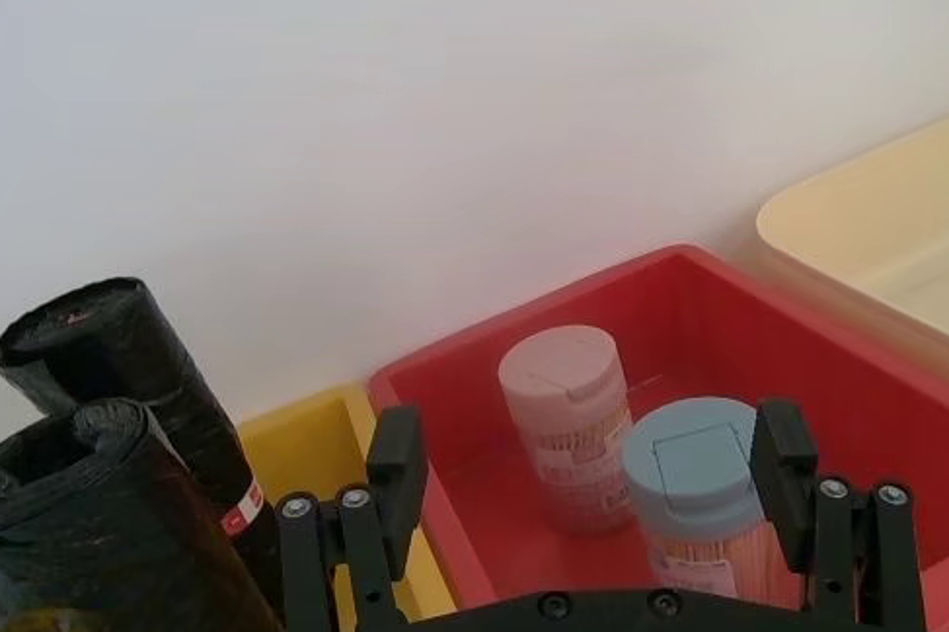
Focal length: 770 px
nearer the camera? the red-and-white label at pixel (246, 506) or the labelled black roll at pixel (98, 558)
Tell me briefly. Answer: The labelled black roll sits closer.
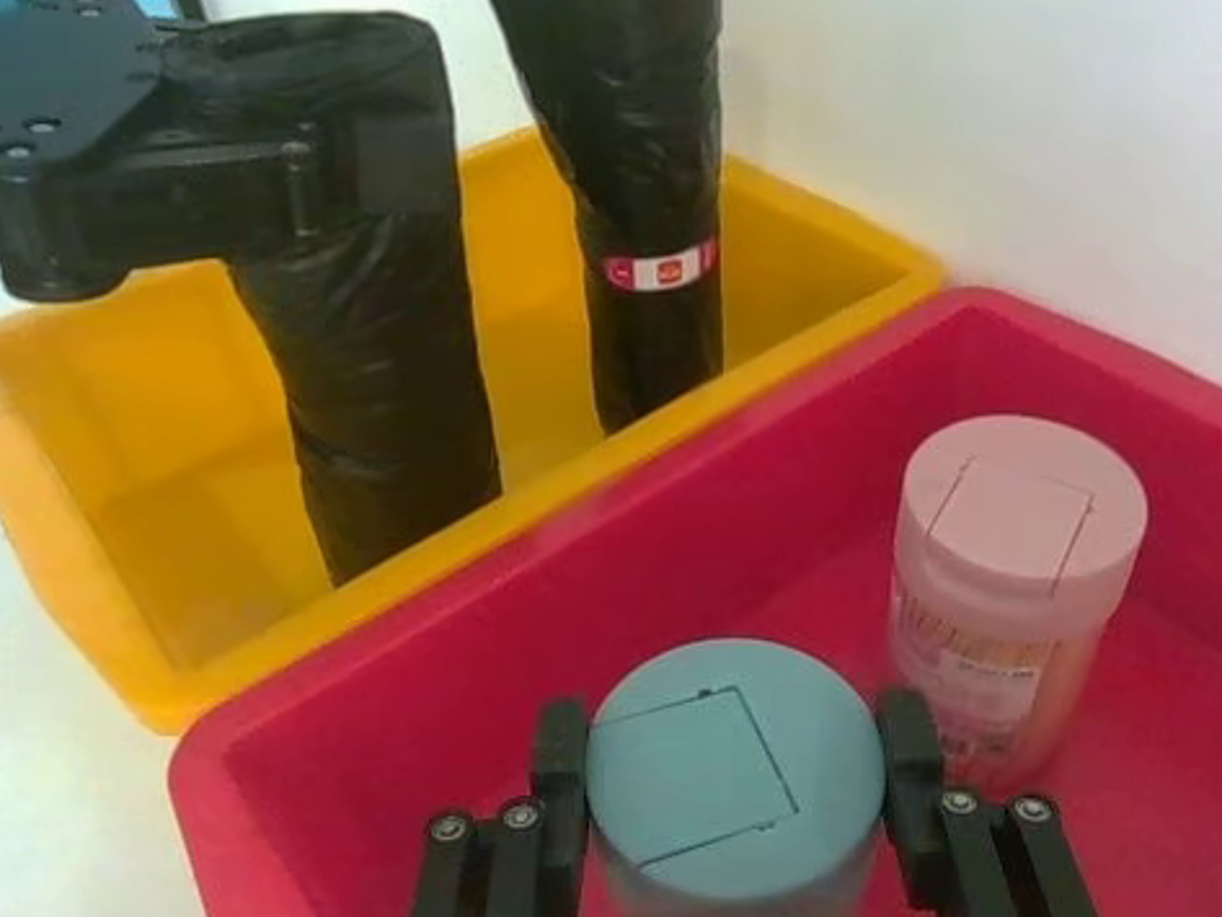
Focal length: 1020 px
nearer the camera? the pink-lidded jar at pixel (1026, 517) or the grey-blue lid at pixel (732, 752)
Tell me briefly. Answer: The grey-blue lid sits closer.
